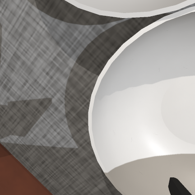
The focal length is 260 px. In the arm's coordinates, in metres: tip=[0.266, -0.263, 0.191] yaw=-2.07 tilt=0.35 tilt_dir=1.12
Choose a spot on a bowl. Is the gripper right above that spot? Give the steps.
Bowl: at (185, 111)
Where the gripper would land: (138, 75)
Gap right in the image ≈ 0.042 m
Gap up in the image ≈ -0.031 m
Image right, in the arm's axes = (cos(yaw), sin(yaw)) = (cos(-2.07), sin(-2.07)) = (-0.479, -0.878)
Image up, in the arm's axes = (-sin(yaw), cos(yaw)) = (0.878, -0.479)
Move = gap right × image right + gap up × image up = 0.042 × (-0.479, -0.878) + (-0.031) × (0.878, -0.479) = (-0.047, -0.022) m
New position = tip + move = (0.266, -0.263) + (-0.047, -0.022) = (0.219, -0.285) m
Distance to move = √((-0.047)² + (-0.022)²) = 0.052 m
Lined up (within 0.02 m)? 0.052 ≥ 0.02, so no
